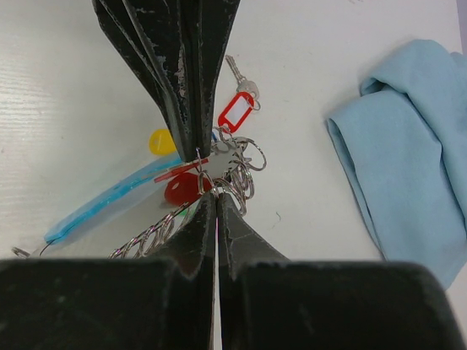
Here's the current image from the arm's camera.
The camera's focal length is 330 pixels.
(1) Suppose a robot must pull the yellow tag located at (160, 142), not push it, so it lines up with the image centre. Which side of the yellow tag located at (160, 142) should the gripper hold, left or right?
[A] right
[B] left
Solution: [A] right
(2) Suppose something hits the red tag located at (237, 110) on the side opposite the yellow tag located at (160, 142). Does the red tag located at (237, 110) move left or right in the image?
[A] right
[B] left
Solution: [B] left
